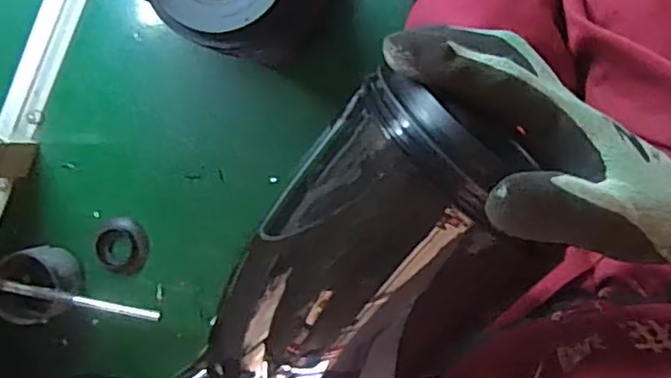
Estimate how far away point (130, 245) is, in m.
0.64
